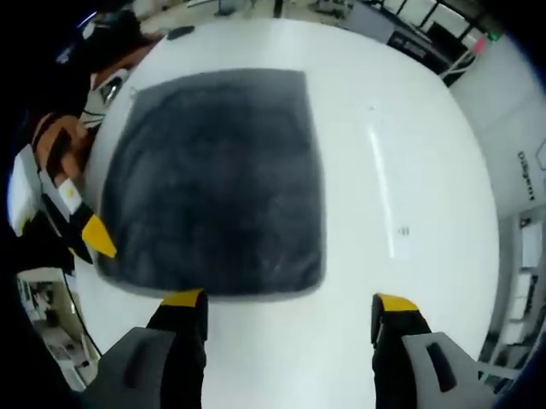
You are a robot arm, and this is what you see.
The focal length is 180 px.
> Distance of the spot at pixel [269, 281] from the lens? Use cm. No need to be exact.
19 cm
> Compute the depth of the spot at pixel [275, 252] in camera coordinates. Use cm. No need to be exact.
19 cm
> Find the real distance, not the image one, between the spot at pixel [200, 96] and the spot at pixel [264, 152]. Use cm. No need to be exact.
16 cm
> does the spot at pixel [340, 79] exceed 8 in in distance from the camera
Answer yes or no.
yes
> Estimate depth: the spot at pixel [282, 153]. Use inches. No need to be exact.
9 in
